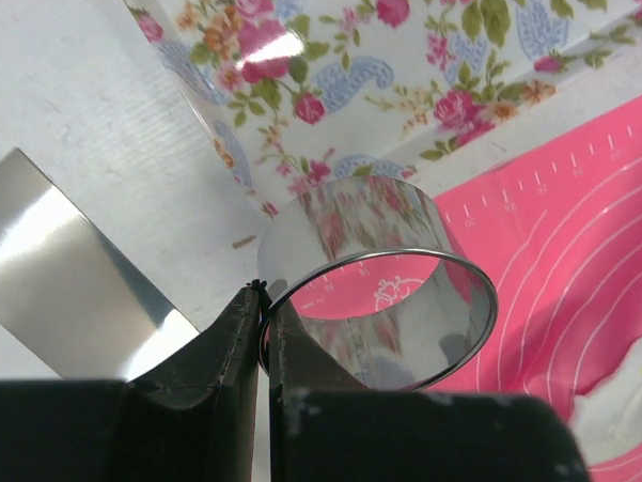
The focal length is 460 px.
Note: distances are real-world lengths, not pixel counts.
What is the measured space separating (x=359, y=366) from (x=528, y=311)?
0.14m

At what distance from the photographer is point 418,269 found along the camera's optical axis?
0.788ft

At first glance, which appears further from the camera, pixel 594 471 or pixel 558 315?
pixel 594 471

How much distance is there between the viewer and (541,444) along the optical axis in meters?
0.03

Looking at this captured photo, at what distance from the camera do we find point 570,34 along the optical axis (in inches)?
8.46

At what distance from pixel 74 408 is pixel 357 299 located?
0.21 metres

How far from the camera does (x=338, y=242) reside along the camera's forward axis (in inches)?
4.78

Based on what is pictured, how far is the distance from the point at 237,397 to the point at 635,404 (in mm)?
228

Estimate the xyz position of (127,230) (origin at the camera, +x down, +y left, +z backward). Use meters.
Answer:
(-0.005, 0.092, -0.212)

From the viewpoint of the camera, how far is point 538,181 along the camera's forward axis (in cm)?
23.5

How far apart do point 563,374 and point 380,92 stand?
0.536ft

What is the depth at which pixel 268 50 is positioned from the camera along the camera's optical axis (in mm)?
196

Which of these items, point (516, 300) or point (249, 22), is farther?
point (516, 300)

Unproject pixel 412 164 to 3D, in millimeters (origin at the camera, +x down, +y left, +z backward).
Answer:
(-34, -40, -209)

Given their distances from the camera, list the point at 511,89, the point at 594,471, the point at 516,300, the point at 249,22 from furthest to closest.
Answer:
the point at 594,471, the point at 516,300, the point at 511,89, the point at 249,22

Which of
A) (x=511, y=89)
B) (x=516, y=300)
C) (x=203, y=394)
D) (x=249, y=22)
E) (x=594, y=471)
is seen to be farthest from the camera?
(x=594, y=471)

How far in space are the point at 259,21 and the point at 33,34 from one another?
94 mm

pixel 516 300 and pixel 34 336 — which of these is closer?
pixel 34 336

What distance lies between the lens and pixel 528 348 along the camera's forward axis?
260 millimetres

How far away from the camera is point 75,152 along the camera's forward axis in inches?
7.81

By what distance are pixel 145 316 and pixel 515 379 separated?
20.0 cm

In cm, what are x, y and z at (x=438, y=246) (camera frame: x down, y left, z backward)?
(0.1, -3.1, -12.6)

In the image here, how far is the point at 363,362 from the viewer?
0.16 m
